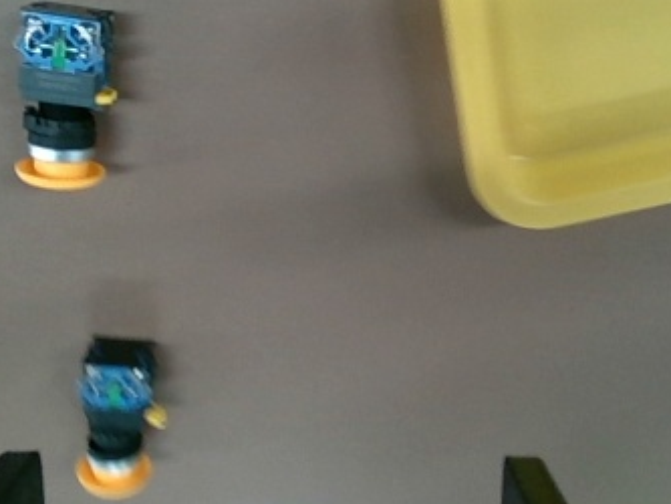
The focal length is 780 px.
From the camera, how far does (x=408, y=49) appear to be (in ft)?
1.171

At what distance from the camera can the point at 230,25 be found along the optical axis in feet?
1.142

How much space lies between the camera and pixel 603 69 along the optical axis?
1.201 ft

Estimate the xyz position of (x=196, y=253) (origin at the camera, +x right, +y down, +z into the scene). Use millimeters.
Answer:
(-71, 0, 399)

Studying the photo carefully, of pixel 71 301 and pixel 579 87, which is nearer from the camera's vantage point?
pixel 579 87

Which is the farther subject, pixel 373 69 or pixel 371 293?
pixel 371 293

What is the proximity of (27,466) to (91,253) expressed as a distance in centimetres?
26.1

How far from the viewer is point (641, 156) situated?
0.377m

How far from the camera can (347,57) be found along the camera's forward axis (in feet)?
1.173

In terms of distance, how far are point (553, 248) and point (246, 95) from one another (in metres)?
0.177

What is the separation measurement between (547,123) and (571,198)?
3.9 centimetres

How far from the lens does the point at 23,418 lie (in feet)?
1.435

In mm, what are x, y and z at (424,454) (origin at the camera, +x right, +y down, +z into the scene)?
(52, 117, 465)

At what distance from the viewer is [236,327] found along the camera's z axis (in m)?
0.419

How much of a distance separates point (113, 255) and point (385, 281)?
14.0cm

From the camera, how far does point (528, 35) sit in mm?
356

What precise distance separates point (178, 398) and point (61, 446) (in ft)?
0.244

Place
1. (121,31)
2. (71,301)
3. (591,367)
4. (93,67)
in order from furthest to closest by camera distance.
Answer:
(591,367), (71,301), (121,31), (93,67)

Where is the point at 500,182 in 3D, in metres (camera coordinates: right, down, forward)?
(0.076, -0.032, 0.356)

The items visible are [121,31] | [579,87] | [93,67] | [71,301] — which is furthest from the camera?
[71,301]

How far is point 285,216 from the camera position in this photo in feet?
1.287

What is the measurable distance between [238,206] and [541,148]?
152 millimetres

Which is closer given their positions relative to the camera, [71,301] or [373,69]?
[373,69]
